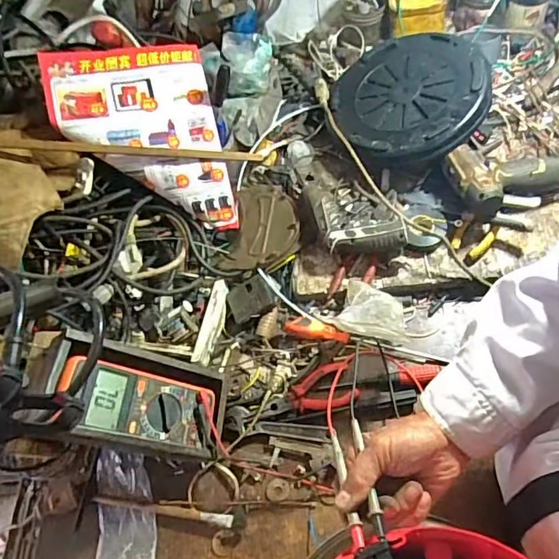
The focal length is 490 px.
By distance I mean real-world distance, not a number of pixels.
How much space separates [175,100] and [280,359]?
38.1 centimetres

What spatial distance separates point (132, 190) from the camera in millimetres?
703

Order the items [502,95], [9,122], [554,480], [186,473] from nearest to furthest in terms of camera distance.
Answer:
[554,480] < [186,473] < [9,122] < [502,95]

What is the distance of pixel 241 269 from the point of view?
69.4 centimetres

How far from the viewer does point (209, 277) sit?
2.254 feet

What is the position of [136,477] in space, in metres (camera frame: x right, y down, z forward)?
(-0.168, 0.237, 0.604)

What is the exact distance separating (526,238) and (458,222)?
0.358ft

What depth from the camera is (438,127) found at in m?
0.67

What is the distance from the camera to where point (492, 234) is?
2.153 ft

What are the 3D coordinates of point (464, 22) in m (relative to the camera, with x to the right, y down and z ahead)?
(0.323, -0.445, 0.820)

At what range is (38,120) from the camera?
2.361ft

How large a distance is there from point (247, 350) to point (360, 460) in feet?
0.93

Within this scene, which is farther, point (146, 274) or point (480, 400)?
point (146, 274)

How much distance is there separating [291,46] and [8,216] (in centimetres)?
57.1

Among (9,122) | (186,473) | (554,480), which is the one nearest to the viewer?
(554,480)

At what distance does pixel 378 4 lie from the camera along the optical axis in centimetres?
87.7

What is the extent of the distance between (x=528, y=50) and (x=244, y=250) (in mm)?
599

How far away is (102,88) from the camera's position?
0.69 metres

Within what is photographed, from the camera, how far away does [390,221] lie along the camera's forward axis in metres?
0.66

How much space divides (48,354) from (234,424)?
22.4 centimetres

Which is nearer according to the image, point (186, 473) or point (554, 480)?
point (554, 480)

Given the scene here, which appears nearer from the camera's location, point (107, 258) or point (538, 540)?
point (538, 540)

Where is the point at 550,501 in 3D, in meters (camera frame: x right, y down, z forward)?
(0.220, 0.180, 0.369)
